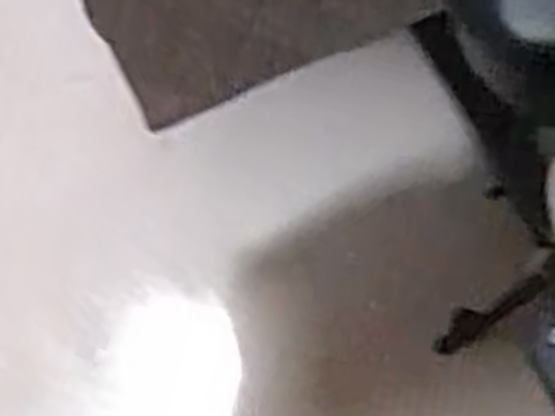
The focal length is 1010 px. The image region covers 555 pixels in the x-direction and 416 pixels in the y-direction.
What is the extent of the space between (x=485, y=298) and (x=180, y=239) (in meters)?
0.447

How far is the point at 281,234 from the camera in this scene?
4.867 feet

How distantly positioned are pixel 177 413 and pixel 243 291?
7.63 inches

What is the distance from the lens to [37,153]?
1.389m

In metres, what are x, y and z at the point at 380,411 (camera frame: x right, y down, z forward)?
(0.140, 0.280, 1.381)

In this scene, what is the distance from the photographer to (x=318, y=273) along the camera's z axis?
1473mm

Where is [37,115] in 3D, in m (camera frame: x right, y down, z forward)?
(-0.297, -0.116, 1.352)

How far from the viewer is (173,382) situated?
1470 millimetres

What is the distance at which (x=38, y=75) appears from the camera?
132.0 cm

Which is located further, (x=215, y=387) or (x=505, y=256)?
(x=215, y=387)

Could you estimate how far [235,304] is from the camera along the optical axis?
1.488m

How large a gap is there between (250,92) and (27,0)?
33.5 cm

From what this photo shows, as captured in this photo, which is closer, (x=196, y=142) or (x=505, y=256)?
(x=505, y=256)

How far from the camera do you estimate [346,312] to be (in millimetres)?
1454

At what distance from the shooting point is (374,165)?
142.3 centimetres

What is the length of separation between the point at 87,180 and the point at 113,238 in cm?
9.3

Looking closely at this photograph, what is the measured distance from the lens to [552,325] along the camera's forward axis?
1.186 metres

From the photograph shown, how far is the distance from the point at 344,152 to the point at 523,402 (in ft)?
1.453

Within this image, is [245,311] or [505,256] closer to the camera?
[505,256]

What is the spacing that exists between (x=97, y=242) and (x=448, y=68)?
1.776ft

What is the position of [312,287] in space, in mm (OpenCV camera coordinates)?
(52, 115, 1475)
